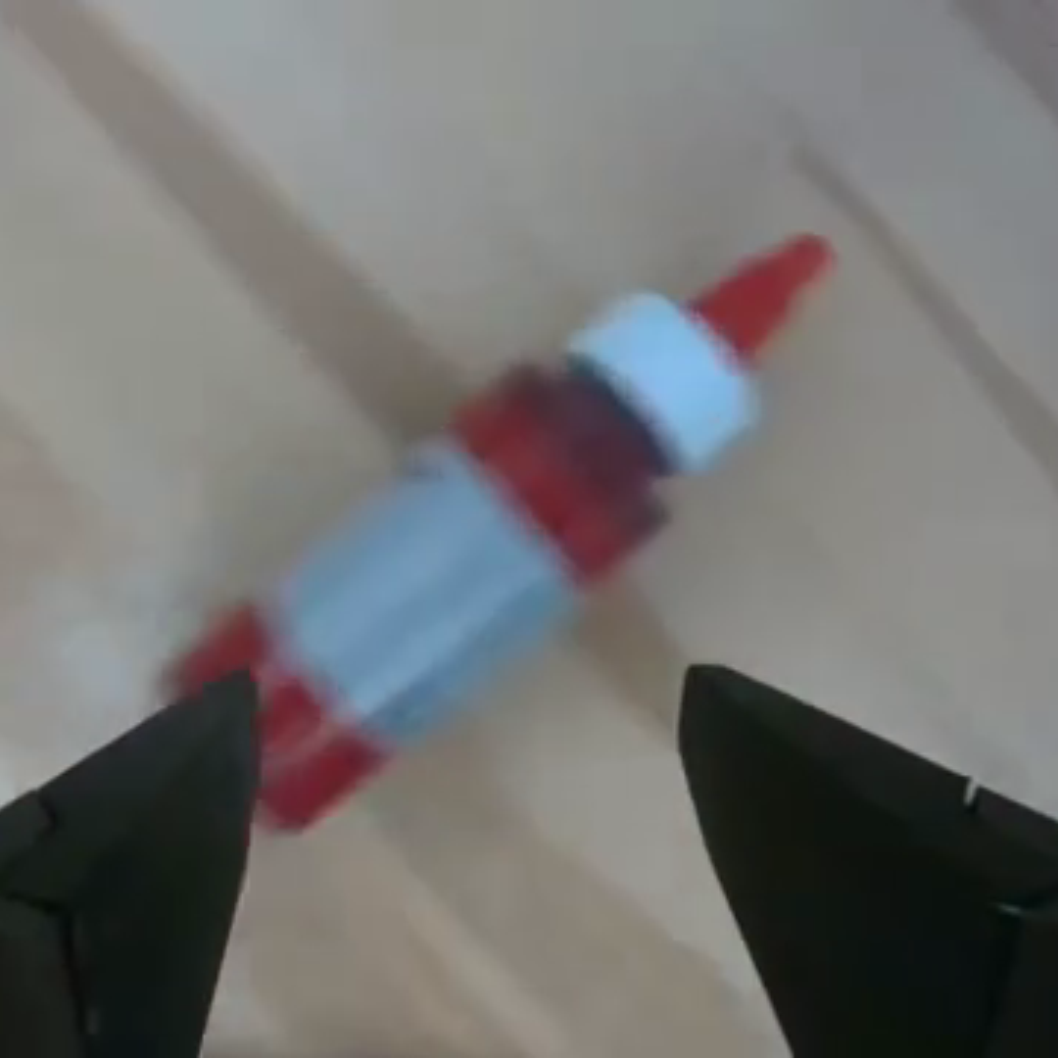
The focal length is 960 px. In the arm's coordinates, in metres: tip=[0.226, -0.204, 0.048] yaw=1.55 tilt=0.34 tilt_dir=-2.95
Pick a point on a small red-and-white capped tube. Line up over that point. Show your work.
Small red-and-white capped tube: pixel (480, 545)
Where the gripper would land: (482, 663)
Gap right in the picture ≈ 0.000 m
Gap up in the picture ≈ 0.018 m
Picture right, in the arm's axes = (cos(yaw), sin(yaw)) = (cos(1.55), sin(1.55)) = (0.021, 1.000)
Picture up, in the arm's axes = (-sin(yaw), cos(yaw)) = (-1.000, 0.021)
Move = gap right * picture right + gap up * picture up = 0.000 * (0.021, 1.000) + 0.018 * (-1.000, 0.021) = (-0.018, 0.000) m
New position = tip + move = (0.226, -0.204) + (-0.018, 0.000) = (0.208, -0.204) m
Length of the move = sqrt((-0.018)^2 + 0.000^2) = 0.018 m
Lined up to begin with (within 0.02 m)? 0.018 < 0.02, so yes
